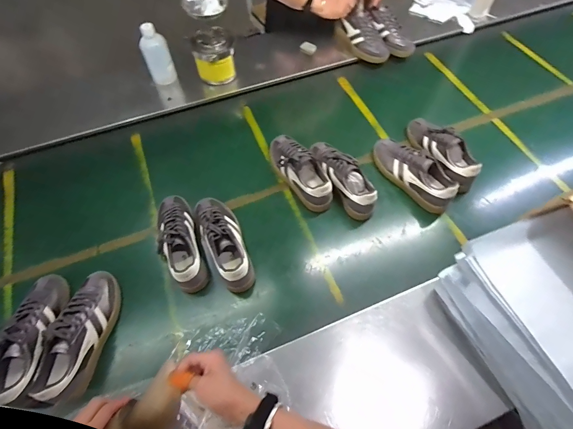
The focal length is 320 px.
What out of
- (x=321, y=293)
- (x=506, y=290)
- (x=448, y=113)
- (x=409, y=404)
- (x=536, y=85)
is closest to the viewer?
(x=506, y=290)

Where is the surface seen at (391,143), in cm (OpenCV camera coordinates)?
(28.5, -19.5, 88.5)

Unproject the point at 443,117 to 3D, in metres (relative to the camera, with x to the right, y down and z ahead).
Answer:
(0.720, -0.442, 1.487)

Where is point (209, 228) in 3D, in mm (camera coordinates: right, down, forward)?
(-172, 32, 724)

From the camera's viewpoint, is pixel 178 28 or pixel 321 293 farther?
pixel 178 28

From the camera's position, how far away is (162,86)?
1.051 metres

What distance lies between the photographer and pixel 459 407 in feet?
1.969

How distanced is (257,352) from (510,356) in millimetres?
474

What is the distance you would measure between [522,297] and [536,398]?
0.627 ft

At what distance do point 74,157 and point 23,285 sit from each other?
0.386 metres

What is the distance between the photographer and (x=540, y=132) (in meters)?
1.088

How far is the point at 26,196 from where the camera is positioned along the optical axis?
91.9 cm

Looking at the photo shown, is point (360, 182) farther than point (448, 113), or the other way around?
point (448, 113)

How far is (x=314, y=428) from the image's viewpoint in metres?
0.400

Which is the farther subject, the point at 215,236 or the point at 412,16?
the point at 412,16

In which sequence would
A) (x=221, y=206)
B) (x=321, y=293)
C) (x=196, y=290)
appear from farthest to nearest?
(x=321, y=293)
(x=221, y=206)
(x=196, y=290)

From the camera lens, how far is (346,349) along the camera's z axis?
65.9 centimetres

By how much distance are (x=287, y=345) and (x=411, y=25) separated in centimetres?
127.6

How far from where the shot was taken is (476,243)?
0.582 metres

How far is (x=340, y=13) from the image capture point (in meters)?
1.048

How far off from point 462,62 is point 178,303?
54.21 inches

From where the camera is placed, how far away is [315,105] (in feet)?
4.491

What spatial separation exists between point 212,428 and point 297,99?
1163 millimetres
